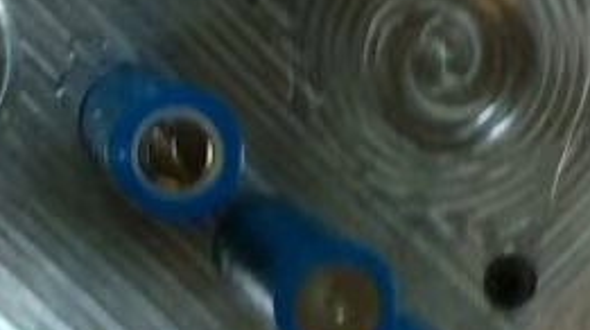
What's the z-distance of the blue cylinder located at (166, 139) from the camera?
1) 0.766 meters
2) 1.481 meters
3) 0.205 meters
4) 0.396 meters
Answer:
3
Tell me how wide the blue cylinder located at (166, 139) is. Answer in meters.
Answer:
0.019 meters
